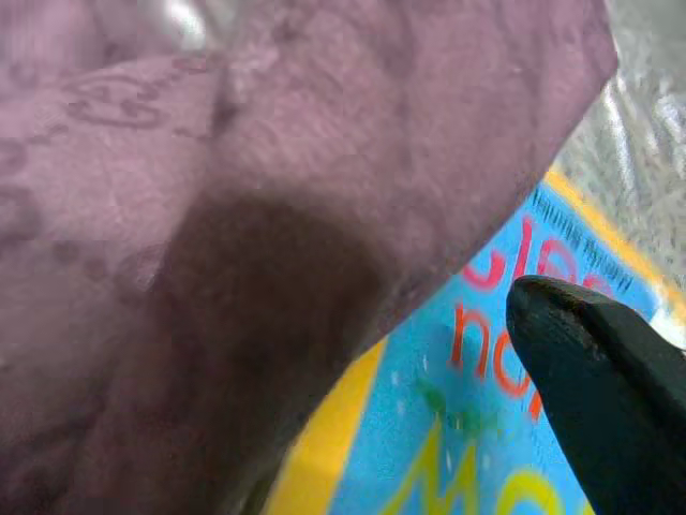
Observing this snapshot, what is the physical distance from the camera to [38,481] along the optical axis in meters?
0.070

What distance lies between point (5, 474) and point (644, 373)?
0.347 feet

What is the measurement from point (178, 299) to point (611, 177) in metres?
0.260

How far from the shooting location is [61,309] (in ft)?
0.279

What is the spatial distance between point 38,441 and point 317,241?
2.51 inches

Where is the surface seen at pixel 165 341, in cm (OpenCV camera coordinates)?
(-2.6, 1.3, 6.3)

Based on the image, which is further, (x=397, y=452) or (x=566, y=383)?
(x=397, y=452)

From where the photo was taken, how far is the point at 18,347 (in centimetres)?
8.4

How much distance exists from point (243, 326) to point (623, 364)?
0.059 m

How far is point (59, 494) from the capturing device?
6.6 cm

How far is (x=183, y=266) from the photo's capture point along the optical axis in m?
0.079

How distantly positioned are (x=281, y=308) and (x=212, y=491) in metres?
0.032

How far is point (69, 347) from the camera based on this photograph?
0.083 m

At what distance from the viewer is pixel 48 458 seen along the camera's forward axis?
74 mm

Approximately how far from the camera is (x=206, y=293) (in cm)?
7.1

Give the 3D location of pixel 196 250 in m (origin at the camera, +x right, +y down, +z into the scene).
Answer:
(-0.028, -0.001, 0.081)

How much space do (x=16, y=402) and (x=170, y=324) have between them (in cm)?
4.5

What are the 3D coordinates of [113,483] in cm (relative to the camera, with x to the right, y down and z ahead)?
(-3.6, 3.5, 6.6)

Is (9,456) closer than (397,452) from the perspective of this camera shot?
Yes

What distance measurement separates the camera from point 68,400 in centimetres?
7.8

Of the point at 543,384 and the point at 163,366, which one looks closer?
the point at 163,366
